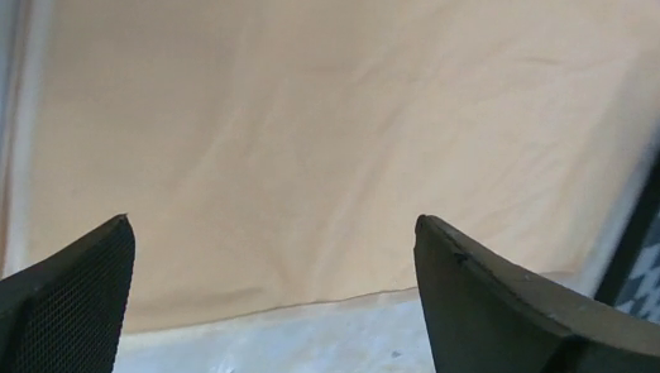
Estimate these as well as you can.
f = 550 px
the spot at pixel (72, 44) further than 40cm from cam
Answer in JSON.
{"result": false}
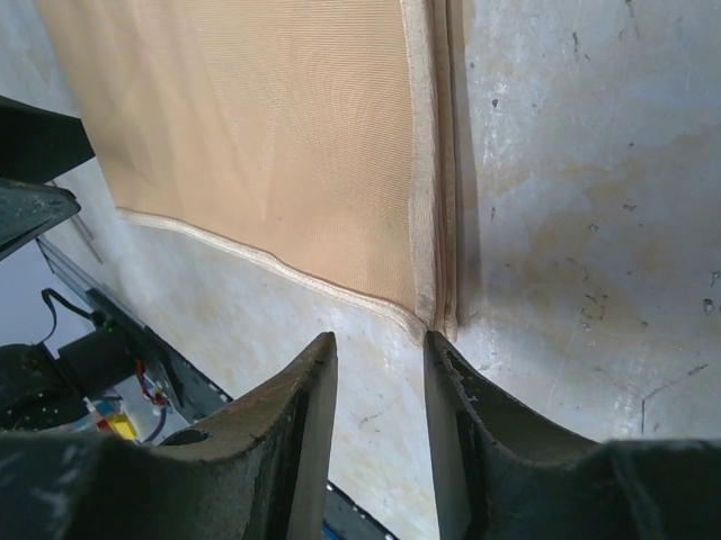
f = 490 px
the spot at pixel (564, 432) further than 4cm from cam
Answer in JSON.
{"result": true}
